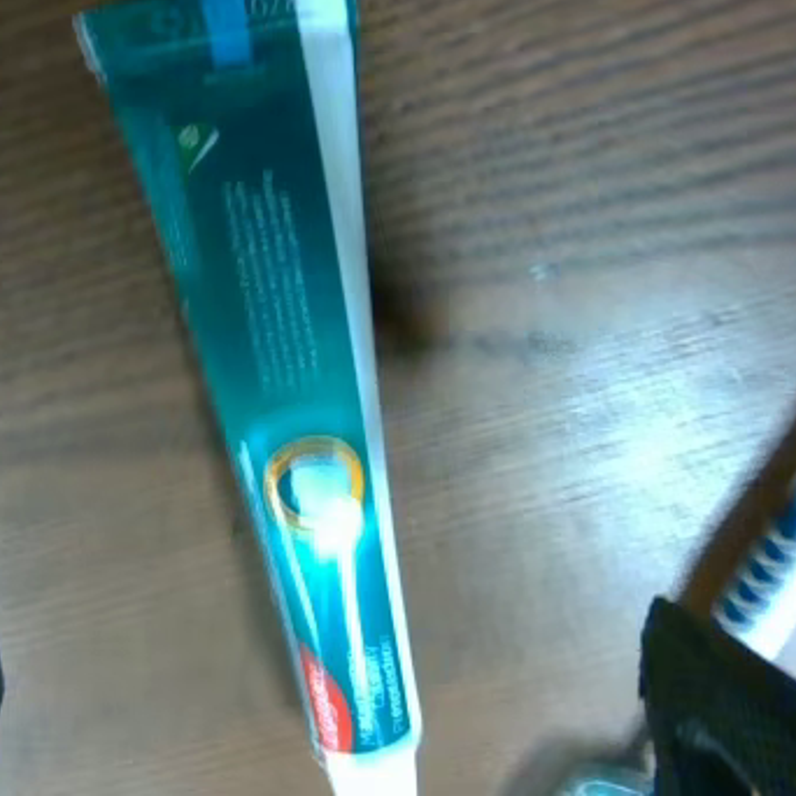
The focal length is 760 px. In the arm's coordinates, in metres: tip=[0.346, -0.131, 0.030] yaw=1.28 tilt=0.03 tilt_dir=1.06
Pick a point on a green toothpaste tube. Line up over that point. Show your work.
Green toothpaste tube: pixel (219, 61)
Where the gripper would land: (289, 553)
Error right in the image ≈ -0.009 m
Error up in the image ≈ 0.067 m
Image right, in the arm's axes = (cos(yaw), sin(yaw)) = (cos(1.28), sin(1.28)) = (0.287, 0.958)
Image up, in the arm's axes = (-sin(yaw), cos(yaw)) = (-0.958, 0.287)
Move = error right × image right + error up × image up = -0.009 × (0.287, 0.958) + 0.067 × (-0.958, 0.287) = (-0.067, 0.011) m
New position = tip + move = (0.346, -0.131) + (-0.067, 0.011) = (0.279, -0.120) m
Distance to move = √((-0.067)² + 0.011²) = 0.068 m
Lined up already (within 0.02 m)? 0.068 ≥ 0.02, so no
